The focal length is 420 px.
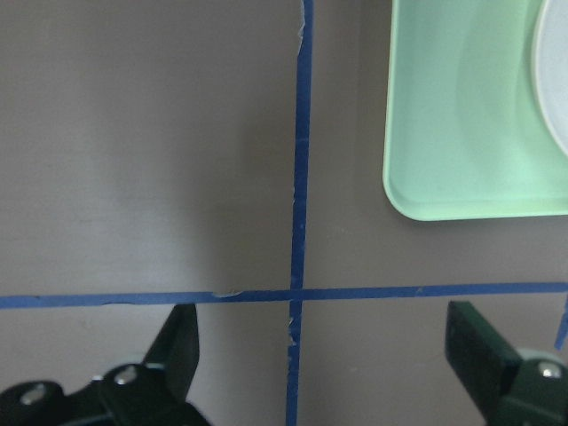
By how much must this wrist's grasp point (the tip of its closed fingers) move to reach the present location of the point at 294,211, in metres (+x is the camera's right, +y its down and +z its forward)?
(-0.009, -0.039, 0.141)

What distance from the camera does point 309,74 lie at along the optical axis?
0.893ft

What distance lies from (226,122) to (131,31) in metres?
0.078

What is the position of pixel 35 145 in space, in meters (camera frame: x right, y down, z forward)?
(-0.164, -0.043, 0.266)

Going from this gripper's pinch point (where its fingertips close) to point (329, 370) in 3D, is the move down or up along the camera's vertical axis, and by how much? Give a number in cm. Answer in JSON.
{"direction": "down", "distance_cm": 9.4}

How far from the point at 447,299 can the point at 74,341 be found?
0.961 ft

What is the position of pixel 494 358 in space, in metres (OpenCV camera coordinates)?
(0.054, 0.039, 0.109)

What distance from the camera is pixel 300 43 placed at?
266 millimetres

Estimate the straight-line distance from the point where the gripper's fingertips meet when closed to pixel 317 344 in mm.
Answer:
191

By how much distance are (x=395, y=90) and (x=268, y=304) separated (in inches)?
7.15

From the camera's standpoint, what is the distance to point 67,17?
0.805ft

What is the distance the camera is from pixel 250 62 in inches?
10.46

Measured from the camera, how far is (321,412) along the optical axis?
0.359 meters

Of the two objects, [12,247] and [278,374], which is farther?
[278,374]

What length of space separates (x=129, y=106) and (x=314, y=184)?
0.436 ft

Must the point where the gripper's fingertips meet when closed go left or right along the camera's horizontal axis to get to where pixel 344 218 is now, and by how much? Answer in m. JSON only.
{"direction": "right", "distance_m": 0.028}

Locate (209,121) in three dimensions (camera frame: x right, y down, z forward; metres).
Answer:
(-0.054, -0.060, 0.274)

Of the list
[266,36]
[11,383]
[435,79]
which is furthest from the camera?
[11,383]

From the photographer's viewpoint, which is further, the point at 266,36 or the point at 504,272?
the point at 504,272

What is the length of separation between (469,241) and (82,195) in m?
0.286

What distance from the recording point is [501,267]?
0.336 m

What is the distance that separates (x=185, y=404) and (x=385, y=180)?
0.772 feet

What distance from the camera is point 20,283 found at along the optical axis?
292 millimetres

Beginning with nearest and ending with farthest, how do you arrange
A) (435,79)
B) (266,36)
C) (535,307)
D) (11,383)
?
(266,36) < (435,79) < (11,383) < (535,307)

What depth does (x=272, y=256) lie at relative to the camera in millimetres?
309

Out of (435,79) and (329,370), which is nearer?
(435,79)

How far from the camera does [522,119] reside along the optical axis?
0.980ft
